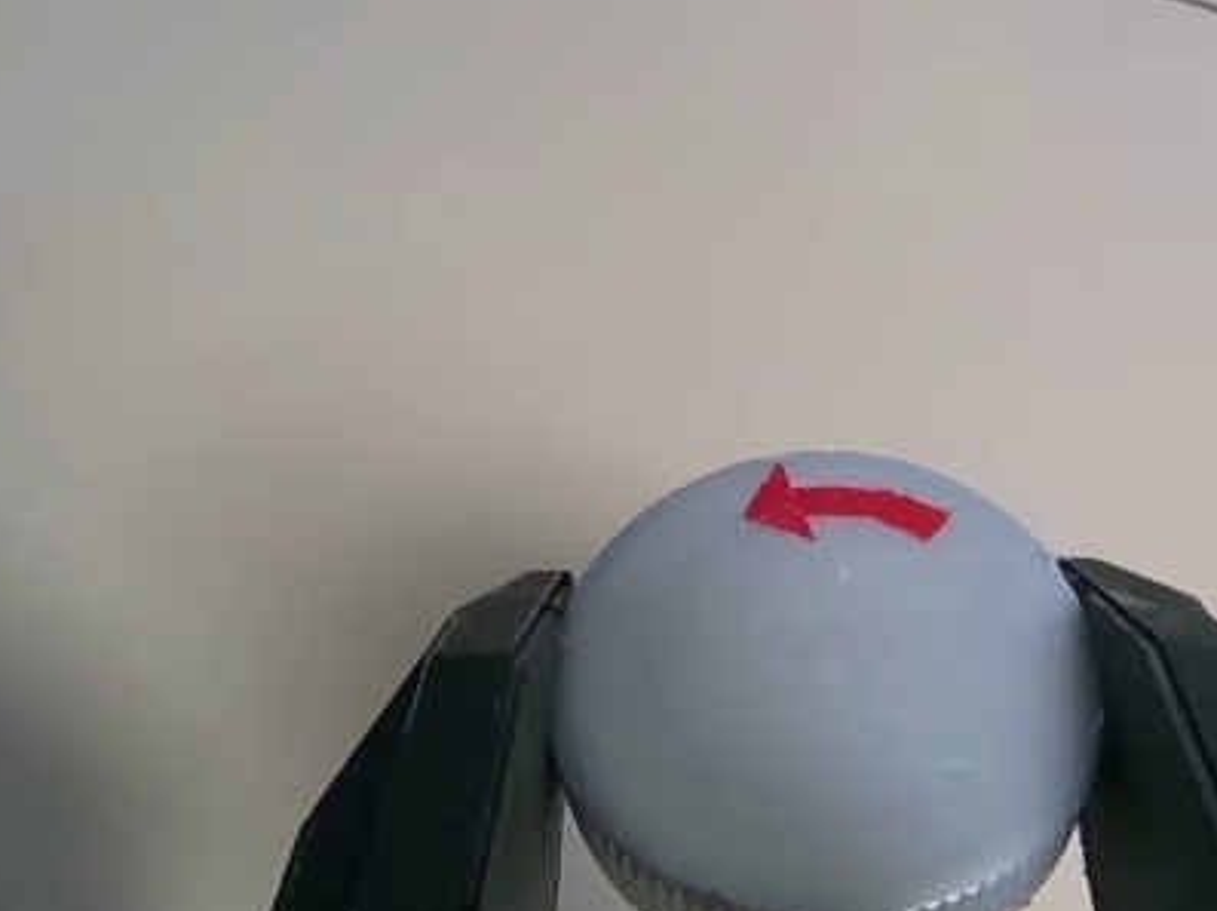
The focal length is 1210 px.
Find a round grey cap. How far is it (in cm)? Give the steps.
Location: (829, 707)
Edges: (556, 714), (1102, 714)
Size in pixels = 1102 - 556 = 546 px
Physical size ~ 5.0 cm
Depth = focal length * physical size / size in pixels = 1210 * 5.0 / 546 = 11.1 cm
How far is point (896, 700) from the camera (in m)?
0.105
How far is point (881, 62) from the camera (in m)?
0.369
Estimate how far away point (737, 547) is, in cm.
11.5
